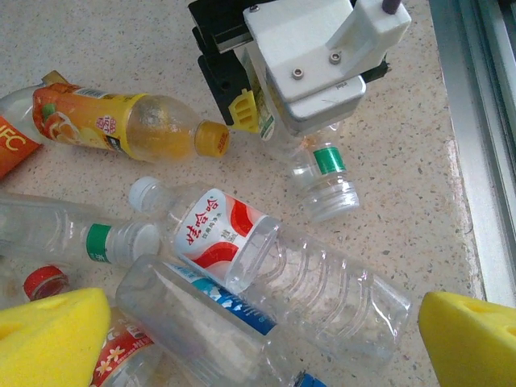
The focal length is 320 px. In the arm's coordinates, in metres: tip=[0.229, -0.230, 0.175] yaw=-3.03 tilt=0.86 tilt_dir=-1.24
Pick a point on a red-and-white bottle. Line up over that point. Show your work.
Red-and-white bottle: pixel (226, 238)
Where the gripper would land: (308, 310)
Gap right in the picture ≈ -0.050 m
Gap up in the picture ≈ 0.046 m
Picture right, in the arm's axes = (cos(yaw), sin(yaw)) = (cos(-3.03), sin(-3.03)) = (-0.994, -0.111)
Picture up, in the arm's axes = (-sin(yaw), cos(yaw)) = (0.111, -0.994)
Move = gap right × picture right + gap up × picture up = -0.050 × (-0.994, -0.111) + 0.046 × (0.111, -0.994) = (0.055, -0.040) m
New position = tip + move = (0.229, -0.230) + (0.055, -0.040) = (0.284, -0.270) m
Length of the move = √(0.055² + (-0.040)²) = 0.068 m
Lined up before moving (within 0.02 m)? 0.068 ≥ 0.02, so no
